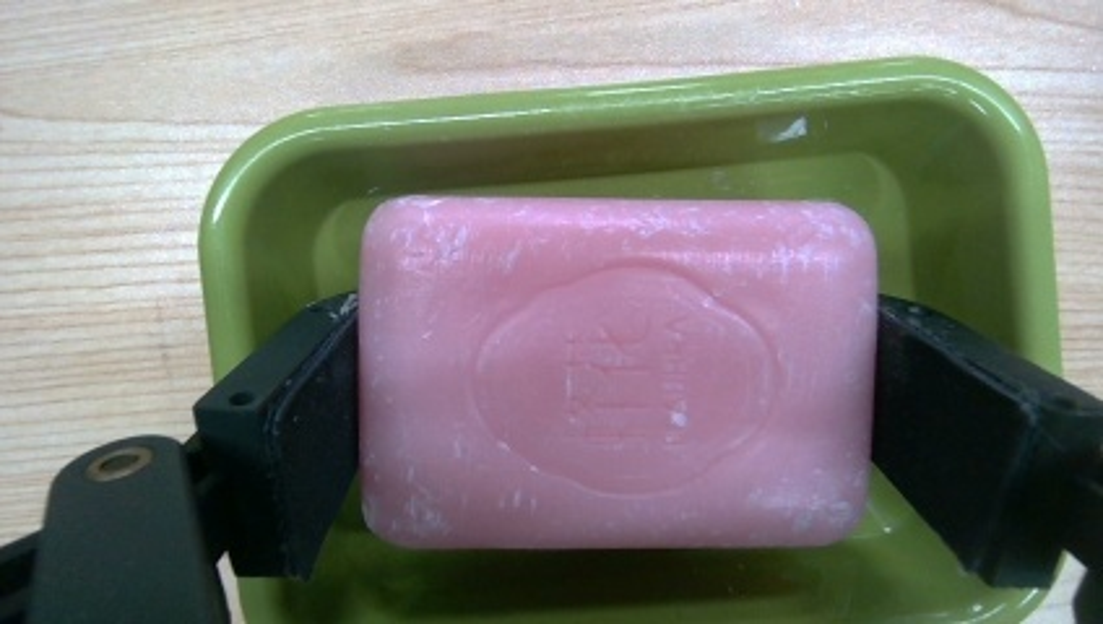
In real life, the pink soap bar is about 0.069 m long.
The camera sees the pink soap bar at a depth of 0.073 m.
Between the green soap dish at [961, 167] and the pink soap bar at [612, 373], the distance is 0.069 m.
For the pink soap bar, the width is 0.046 m.
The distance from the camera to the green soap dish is 0.091 m.
